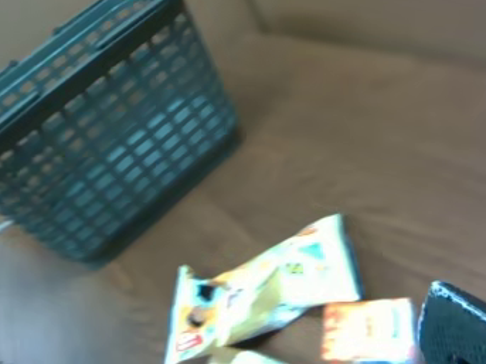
To get the yellow packet at (x=231, y=308) straight ahead of the gripper, up or down in its camera view? Reply in plain English. Answer: Going by the hand-eye camera, the hand must shift toward the yellow packet at (x=231, y=308) down.
need to line the fingers up with the yellow packet at (x=231, y=308), which way, left or right? Reply in plain English. Answer: With the gripper as reference, the yellow packet at (x=231, y=308) sits to the right.
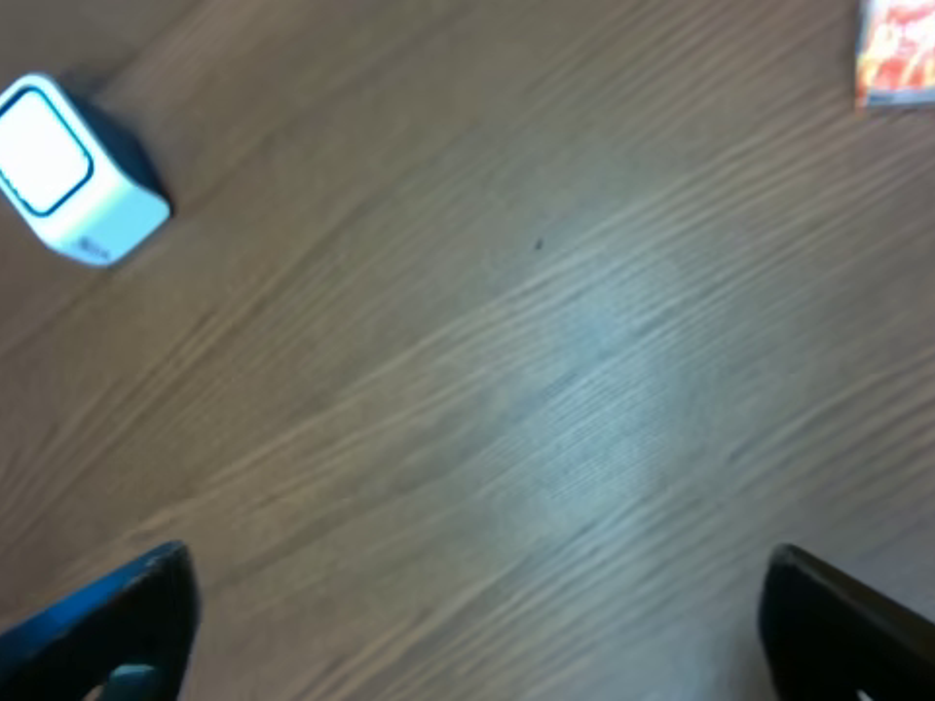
To get the red packet at (x=916, y=61) straight ahead of the gripper, up or down in its camera view? Reply in plain English. Answer: Going by the hand-eye camera, the hand must shift toward the red packet at (x=916, y=61) up.
need to line the fingers up with the red packet at (x=916, y=61), which way, left or right? Reply in plain English. Answer: With the gripper as reference, the red packet at (x=916, y=61) sits to the right.
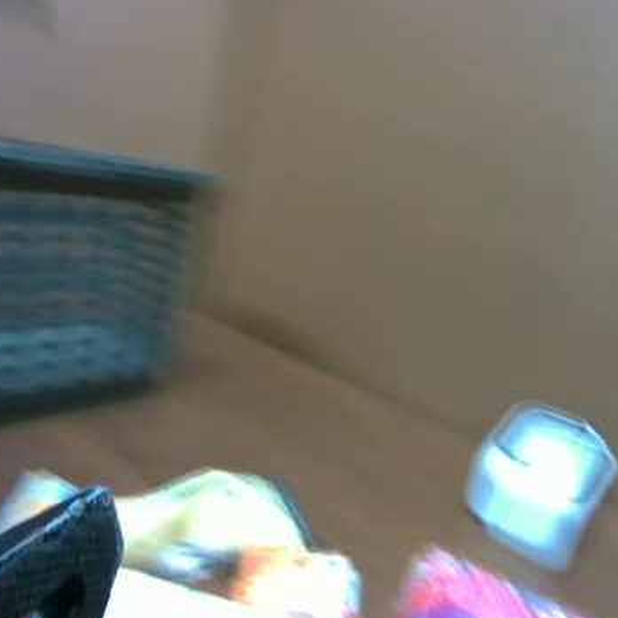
To get the red packet at (x=458, y=597) straight ahead of the gripper, up or down in its camera view? Reply in plain English. Answer: Going by the hand-eye camera, the hand must shift toward the red packet at (x=458, y=597) down.
need to line the fingers up with the red packet at (x=458, y=597), which way, left or right? Reply in plain English. Answer: With the gripper as reference, the red packet at (x=458, y=597) sits to the right.
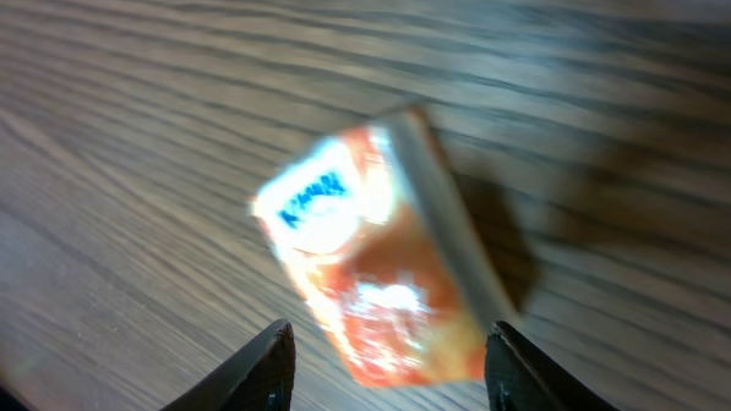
To get the red packet at (x=360, y=212) straight ahead of the gripper, up or down in its camera view? Reply in plain English. Answer: Going by the hand-eye camera, the hand must shift toward the red packet at (x=360, y=212) up.
